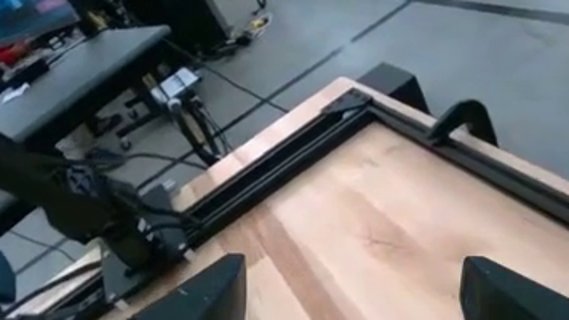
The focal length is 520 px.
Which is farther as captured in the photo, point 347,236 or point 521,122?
point 521,122

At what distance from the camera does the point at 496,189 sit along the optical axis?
515 millimetres

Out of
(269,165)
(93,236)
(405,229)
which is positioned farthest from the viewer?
(269,165)

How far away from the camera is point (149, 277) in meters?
0.670

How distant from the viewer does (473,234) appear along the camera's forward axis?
48.5 centimetres

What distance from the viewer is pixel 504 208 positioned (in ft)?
1.609

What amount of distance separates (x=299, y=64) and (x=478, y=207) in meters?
2.907

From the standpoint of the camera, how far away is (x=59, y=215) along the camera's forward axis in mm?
579

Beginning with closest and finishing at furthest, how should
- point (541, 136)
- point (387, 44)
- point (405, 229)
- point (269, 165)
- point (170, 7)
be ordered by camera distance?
point (405, 229) → point (269, 165) → point (541, 136) → point (387, 44) → point (170, 7)

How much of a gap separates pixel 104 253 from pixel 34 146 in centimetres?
41.8

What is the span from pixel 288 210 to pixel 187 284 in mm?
576

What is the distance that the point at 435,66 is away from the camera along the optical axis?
2.529 metres

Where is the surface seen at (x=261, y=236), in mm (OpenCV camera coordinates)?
(-28, 95, 648)

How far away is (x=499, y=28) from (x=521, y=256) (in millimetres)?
2366

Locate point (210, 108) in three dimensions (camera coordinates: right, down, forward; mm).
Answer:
(-485, -339, 3482)

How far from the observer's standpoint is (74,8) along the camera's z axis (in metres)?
0.909

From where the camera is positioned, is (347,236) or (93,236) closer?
(347,236)

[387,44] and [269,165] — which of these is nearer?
[269,165]

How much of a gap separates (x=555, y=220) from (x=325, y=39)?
10.291 feet

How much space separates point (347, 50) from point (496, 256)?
9.282ft

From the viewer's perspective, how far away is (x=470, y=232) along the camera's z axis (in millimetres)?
488

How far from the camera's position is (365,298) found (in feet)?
1.604

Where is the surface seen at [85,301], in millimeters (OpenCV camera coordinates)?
(-261, 187, 685)
